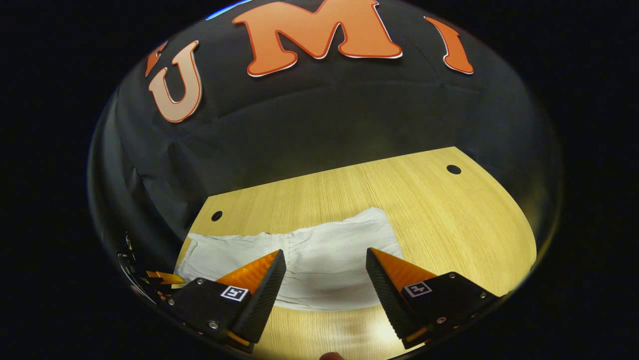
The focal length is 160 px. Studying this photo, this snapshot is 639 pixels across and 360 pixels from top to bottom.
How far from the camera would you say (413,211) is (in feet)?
1.091

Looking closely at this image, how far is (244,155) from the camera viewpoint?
1.492 feet

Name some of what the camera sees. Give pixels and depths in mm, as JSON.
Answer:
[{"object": "table", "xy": [449, 214], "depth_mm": 283}]

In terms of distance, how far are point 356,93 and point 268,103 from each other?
0.214 m

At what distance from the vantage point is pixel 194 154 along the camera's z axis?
16.78 inches

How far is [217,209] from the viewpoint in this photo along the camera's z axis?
530 mm

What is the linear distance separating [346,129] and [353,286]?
0.411 m

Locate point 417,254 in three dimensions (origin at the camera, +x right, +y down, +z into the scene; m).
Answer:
(0.192, 0.160, 0.246)

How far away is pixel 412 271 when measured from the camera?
0.284 feet

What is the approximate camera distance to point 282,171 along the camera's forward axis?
1.733 ft

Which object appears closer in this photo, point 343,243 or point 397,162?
point 343,243

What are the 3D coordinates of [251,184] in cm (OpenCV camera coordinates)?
(-26.7, 0.3, 57.3)

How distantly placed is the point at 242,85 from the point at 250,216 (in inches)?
16.85

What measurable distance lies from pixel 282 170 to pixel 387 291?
498 mm

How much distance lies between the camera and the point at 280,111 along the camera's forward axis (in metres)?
0.352

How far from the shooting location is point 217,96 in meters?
0.286

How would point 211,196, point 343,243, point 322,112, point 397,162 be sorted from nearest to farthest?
1. point 343,243
2. point 322,112
3. point 397,162
4. point 211,196

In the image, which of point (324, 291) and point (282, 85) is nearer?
point (324, 291)
